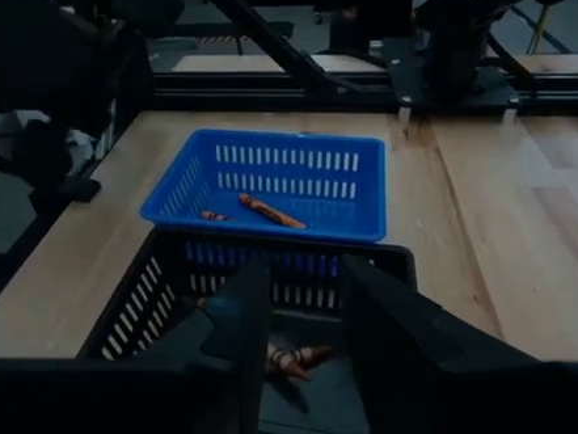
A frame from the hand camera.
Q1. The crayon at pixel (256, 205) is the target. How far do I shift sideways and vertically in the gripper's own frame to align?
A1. Left by 16 millimeters and down by 70 millimeters.

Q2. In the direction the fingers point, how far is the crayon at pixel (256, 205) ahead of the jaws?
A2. 225 millimeters.

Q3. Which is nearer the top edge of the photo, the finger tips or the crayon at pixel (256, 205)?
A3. The crayon at pixel (256, 205).

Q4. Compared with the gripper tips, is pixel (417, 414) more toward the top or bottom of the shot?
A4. Bottom.

